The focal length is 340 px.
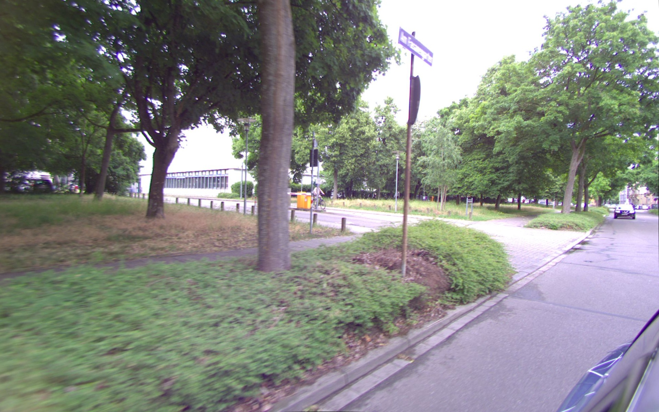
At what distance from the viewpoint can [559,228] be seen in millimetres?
17873

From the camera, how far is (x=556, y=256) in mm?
9085

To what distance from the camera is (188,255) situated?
22.7ft

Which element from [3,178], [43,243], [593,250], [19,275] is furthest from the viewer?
[3,178]

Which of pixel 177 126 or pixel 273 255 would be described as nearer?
pixel 273 255

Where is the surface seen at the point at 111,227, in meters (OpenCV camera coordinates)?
(-5.59, 0.64, 8.88)

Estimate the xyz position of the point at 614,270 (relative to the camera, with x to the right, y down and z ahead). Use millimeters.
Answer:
(6498, 1462, 7637)

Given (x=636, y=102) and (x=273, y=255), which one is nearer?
(x=273, y=255)

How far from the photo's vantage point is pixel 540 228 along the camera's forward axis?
17.3 m

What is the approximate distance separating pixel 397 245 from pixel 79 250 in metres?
6.03

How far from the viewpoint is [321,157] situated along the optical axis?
30.7 meters

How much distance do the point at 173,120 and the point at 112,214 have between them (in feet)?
13.3

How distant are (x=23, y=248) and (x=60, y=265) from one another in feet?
4.51

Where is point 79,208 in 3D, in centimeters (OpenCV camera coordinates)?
(-850, 21, 1178)

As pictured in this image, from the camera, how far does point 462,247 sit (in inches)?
217

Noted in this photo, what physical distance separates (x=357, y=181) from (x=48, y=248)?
41.5 metres

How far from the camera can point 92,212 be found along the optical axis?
1178cm

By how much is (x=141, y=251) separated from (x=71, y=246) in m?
1.37

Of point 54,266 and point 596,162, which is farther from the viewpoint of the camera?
point 596,162

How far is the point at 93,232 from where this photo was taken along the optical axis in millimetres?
8011

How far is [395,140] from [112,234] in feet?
106

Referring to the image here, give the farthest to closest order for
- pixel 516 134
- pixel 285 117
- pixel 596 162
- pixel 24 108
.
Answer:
pixel 596 162
pixel 516 134
pixel 24 108
pixel 285 117

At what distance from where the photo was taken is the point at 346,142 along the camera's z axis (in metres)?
30.5
